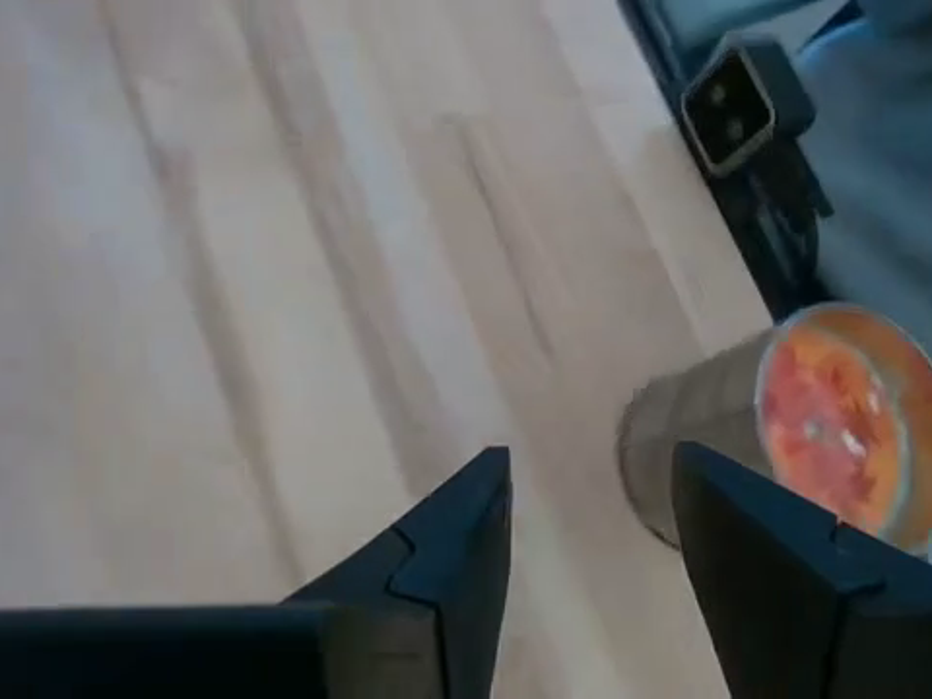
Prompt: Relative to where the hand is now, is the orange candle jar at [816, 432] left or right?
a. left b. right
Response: b

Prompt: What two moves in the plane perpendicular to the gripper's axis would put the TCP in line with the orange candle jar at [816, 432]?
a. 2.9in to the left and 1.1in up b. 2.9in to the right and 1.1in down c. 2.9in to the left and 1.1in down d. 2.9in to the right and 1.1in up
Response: b

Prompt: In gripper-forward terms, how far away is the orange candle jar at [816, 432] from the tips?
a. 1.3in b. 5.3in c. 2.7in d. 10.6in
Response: c

